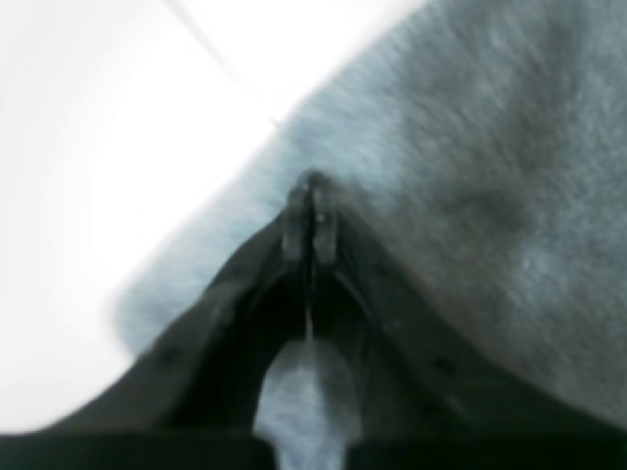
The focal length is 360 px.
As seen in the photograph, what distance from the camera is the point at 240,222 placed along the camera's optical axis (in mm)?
132

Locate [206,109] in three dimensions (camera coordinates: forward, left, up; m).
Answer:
(0.129, 0.039, 0.046)

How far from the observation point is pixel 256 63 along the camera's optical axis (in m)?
0.122

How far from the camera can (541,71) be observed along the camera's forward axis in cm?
10.7

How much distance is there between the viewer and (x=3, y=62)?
13.9cm

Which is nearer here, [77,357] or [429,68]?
[429,68]

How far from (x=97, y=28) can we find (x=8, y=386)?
0.178 metres

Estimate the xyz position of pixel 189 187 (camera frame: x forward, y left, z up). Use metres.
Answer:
(0.137, 0.048, 0.018)

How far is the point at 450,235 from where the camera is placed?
11.7cm

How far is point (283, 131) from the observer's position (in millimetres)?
124

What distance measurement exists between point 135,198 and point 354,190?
3.47 inches

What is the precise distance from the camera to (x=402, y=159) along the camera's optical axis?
0.115 metres

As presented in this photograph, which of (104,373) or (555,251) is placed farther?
(104,373)

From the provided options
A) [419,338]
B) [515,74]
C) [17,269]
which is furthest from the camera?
[17,269]

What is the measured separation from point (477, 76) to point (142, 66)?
0.378 feet

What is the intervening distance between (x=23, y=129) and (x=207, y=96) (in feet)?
0.271

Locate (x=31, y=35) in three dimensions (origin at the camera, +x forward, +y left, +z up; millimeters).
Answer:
(134, 108, 76)

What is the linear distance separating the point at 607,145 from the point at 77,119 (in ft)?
0.611

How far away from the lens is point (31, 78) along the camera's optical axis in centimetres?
13.8

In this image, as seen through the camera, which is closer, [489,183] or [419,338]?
[419,338]

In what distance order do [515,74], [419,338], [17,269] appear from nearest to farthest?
1. [419,338]
2. [515,74]
3. [17,269]

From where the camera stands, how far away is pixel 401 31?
0.112 metres

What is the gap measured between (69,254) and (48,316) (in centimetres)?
3.6
